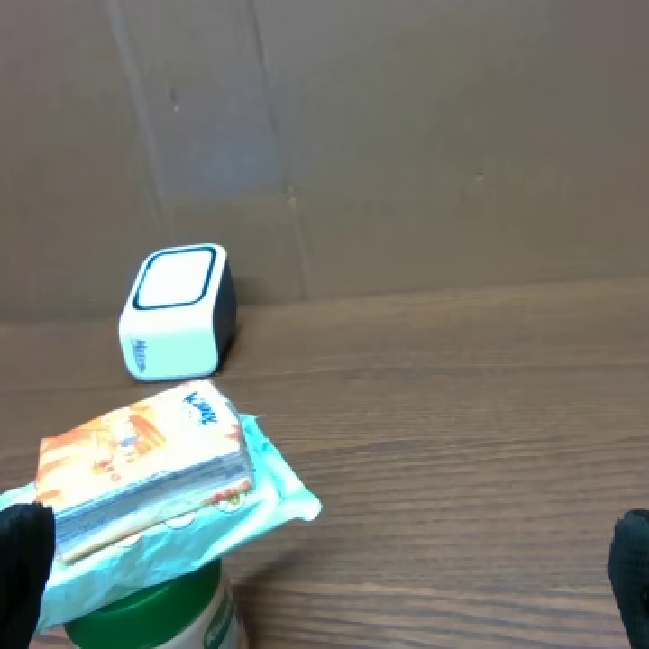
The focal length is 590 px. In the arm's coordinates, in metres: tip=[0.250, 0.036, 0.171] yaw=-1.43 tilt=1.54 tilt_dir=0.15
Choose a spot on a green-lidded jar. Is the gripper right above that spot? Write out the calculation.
Green-lidded jar: pixel (177, 615)
Going straight down, the gripper lands: below the image
Error right in the image ≈ -0.078 m
Error up in the image ≈ 0.078 m
Image right, in the arm's axes = (cos(yaw), sin(yaw)) = (cos(-1.43), sin(-1.43)) = (0.140, -0.990)
Image up, in the arm's axes = (-sin(yaw), cos(yaw)) = (0.990, 0.140)
Move = error right × image right + error up × image up = -0.078 × (0.140, -0.990) + 0.078 × (0.990, 0.140) = (0.066, 0.088) m
New position = tip + move = (0.250, 0.036) + (0.066, 0.088) = (0.316, 0.124) m
Length of the move = √(0.066² + 0.088²) = 0.110 m
Lined up (within 0.02 m)? 0.110 ≥ 0.02, so no
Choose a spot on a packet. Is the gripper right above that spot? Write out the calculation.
Packet: pixel (177, 547)
Going straight down, the gripper lands: below the image
Error right in the image ≈ -0.070 m
Error up in the image ≈ 0.082 m
Image right, in the arm's axes = (cos(yaw), sin(yaw)) = (cos(-1.43), sin(-1.43)) = (0.140, -0.990)
Image up, in the arm's axes = (-sin(yaw), cos(yaw)) = (0.990, 0.140)
Move = error right × image right + error up × image up = -0.070 × (0.140, -0.990) + 0.082 × (0.990, 0.140) = (0.071, 0.081) m
New position = tip + move = (0.250, 0.036) + (0.071, 0.081) = (0.321, 0.117) m
Length of the move = √(0.071² + 0.081²) = 0.108 m
Lined up (within 0.02 m)? 0.108 ≥ 0.02, so no
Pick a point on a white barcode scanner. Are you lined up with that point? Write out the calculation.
White barcode scanner: pixel (177, 323)
Going straight down, the gripper lands: below the image
Error right in the image ≈ -0.162 m
Error up in the image ≈ 0.383 m
Image right, in the arm's axes = (cos(yaw), sin(yaw)) = (cos(-1.43), sin(-1.43)) = (0.140, -0.990)
Image up, in the arm's axes = (-sin(yaw), cos(yaw)) = (0.990, 0.140)
Move = error right × image right + error up × image up = -0.162 × (0.140, -0.990) + 0.383 × (0.990, 0.140) = (0.356, 0.214) m
New position = tip + move = (0.250, 0.036) + (0.356, 0.214) = (0.606, 0.250) m
Length of the move = √(0.356² + 0.214²) = 0.415 m
Lined up (within 0.02 m)? 0.415 ≥ 0.02, so no
